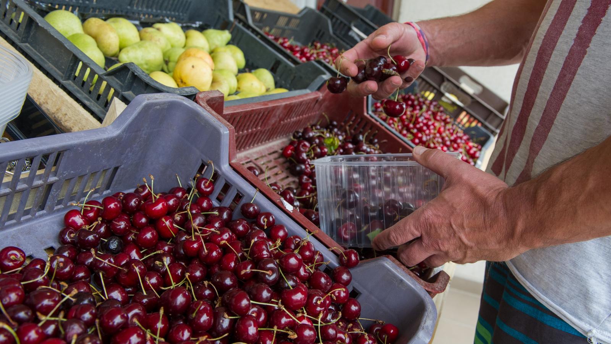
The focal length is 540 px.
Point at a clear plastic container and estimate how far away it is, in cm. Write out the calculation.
Location: (370, 193)
Endpoints: (319, 208), (459, 155)
Apparent size = sqrt((459 - 319)^2 + (208 - 155)^2) = 150 px
Physical size ≈ 18.9 cm
Distance from the camera = focal length * physical size / apparent size = 540 * 18.9 / 150 = 68.0 cm
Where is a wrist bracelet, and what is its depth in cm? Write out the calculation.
Location: (420, 38)
Endpoints: (411, 21), (427, 62)
Apparent size = sqrt((427 - 411)^2 + (62 - 21)^2) = 44 px
Physical size ≈ 6.5 cm
Distance from the camera = focal length * physical size / apparent size = 540 * 6.5 / 44 = 79.8 cm
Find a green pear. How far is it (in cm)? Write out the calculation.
Location: (143, 55)
Endpoints: (121, 51), (162, 60)
Apparent size = sqrt((162 - 121)^2 + (60 - 51)^2) = 42 px
Physical size ≈ 6.9 cm
Distance from the camera = focal length * physical size / apparent size = 540 * 6.9 / 42 = 88.7 cm
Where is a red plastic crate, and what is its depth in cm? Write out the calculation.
Location: (276, 133)
Endpoints: (199, 93), (448, 276)
Apparent size = sqrt((448 - 199)^2 + (276 - 93)^2) = 309 px
Physical size ≈ 49.2 cm
Distance from the camera = focal length * physical size / apparent size = 540 * 49.2 / 309 = 86.0 cm
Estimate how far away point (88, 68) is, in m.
0.71
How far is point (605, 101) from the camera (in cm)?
55.8
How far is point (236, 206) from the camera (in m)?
0.66
